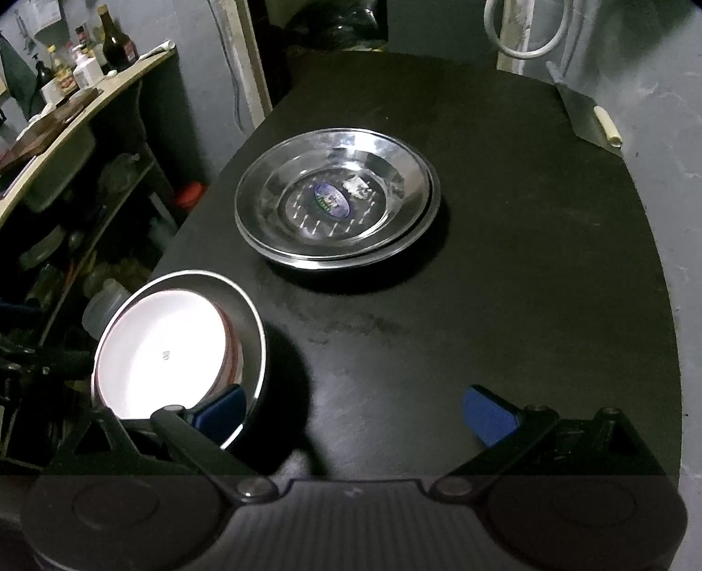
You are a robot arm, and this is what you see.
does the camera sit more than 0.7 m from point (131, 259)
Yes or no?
yes
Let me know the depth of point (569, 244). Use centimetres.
26.2 cm
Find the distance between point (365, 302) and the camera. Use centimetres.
24.5 cm
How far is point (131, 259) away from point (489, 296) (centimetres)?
118.9 cm
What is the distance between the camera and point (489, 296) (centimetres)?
24.0 cm
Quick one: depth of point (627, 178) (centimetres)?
31.2 cm
